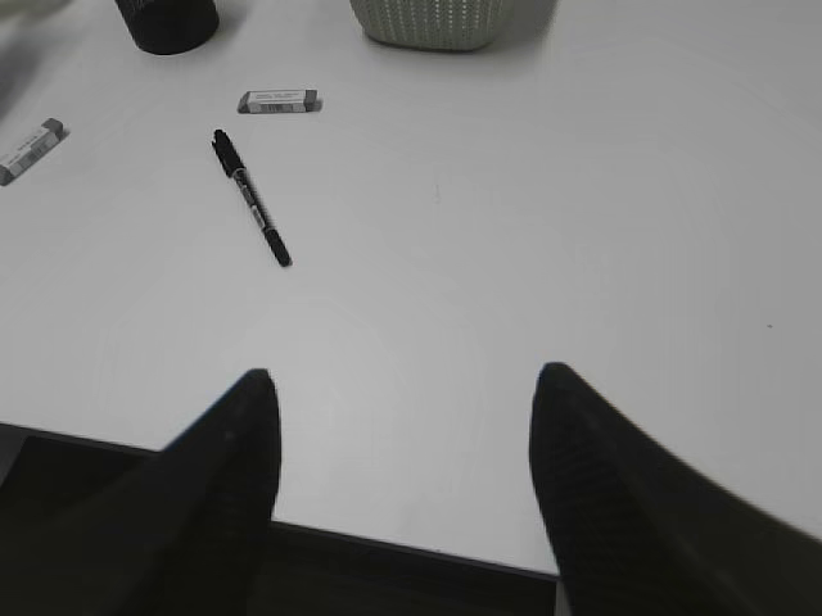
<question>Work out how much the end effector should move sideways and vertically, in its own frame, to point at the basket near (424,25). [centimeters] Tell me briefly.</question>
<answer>The gripper should go 2.2 cm right and 5.3 cm up.</answer>
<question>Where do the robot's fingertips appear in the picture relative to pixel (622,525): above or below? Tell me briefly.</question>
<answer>The robot's fingertips appear above pixel (622,525) in the picture.</answer>
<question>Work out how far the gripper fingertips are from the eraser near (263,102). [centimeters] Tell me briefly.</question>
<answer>42.3 cm, roughly.</answer>
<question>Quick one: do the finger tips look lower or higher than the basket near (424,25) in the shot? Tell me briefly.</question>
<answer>In the shot, the finger tips appear lower than the basket near (424,25).</answer>
